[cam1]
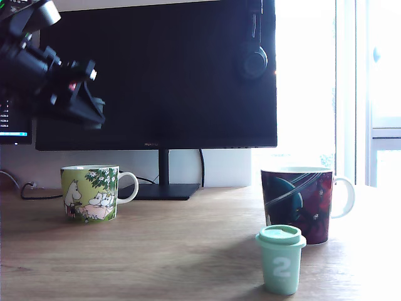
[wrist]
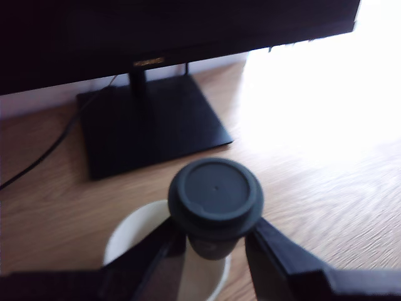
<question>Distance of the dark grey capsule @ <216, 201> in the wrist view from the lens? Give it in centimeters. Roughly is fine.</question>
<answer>10</answer>
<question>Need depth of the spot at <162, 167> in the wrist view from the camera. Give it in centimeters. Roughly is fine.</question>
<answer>35</answer>
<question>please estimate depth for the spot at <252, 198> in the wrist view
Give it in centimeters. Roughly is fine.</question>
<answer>10</answer>
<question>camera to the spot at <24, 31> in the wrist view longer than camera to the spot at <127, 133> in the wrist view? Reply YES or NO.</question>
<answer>NO</answer>
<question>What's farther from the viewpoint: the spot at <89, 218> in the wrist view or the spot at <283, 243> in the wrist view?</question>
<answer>spot at <89, 218> in the wrist view</answer>
